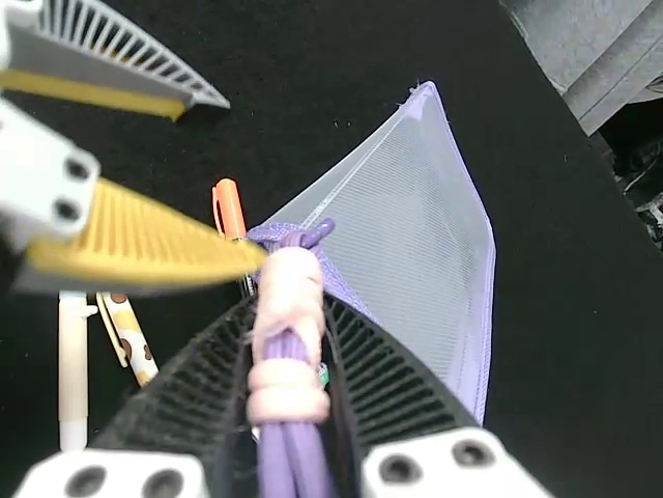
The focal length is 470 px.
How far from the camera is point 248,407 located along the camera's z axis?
3.83 inches

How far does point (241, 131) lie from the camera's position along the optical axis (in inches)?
11.82

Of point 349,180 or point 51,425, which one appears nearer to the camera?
point 51,425

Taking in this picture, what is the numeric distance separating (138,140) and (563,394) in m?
0.320

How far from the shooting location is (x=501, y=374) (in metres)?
0.311

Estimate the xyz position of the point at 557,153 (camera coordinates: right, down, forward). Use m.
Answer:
(0.191, -0.074, 0.390)

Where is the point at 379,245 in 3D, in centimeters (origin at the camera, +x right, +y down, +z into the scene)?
(3.3, 0.2, 29.0)

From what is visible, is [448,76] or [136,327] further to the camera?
[448,76]

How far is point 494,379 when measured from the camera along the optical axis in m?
0.308

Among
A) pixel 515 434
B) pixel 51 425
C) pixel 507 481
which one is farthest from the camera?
pixel 515 434

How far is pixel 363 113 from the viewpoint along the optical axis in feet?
1.099

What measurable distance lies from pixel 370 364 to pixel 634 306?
35.2cm

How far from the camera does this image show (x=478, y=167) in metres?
0.357

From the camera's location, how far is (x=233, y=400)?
0.303ft

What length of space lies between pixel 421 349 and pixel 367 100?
0.179 m

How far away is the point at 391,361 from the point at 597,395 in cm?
30.2

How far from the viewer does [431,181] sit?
328 mm
